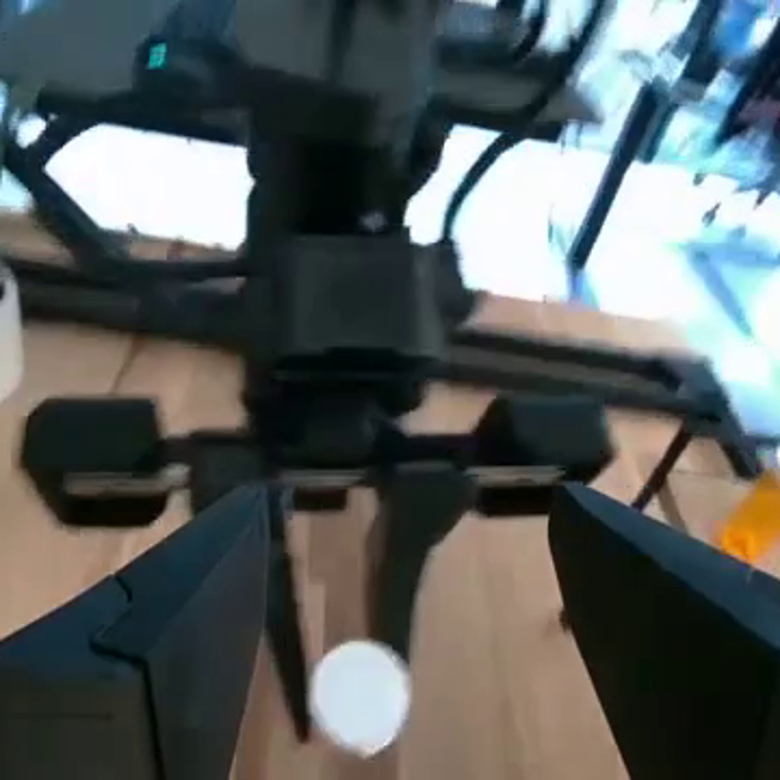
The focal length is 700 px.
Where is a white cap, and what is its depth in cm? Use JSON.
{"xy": [362, 685], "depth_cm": 18.5}
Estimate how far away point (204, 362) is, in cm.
59.0
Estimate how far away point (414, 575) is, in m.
0.218
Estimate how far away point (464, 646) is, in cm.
43.8
